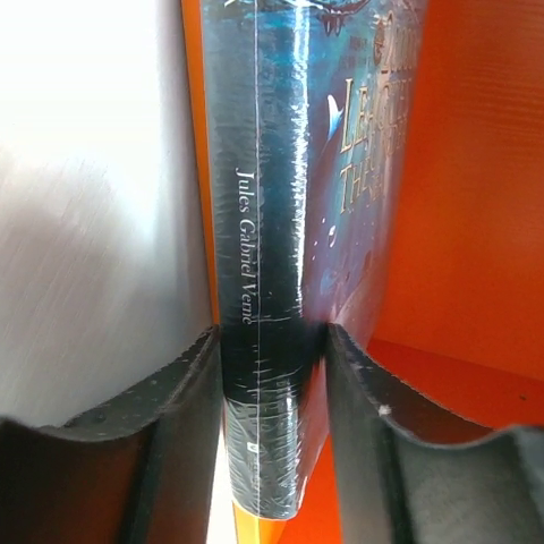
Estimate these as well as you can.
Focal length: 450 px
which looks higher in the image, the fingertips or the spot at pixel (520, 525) The fingertips
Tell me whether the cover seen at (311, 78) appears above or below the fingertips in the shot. Above
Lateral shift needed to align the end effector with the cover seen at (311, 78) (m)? Right: 0.009 m
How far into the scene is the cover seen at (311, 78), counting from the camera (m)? 0.096 m
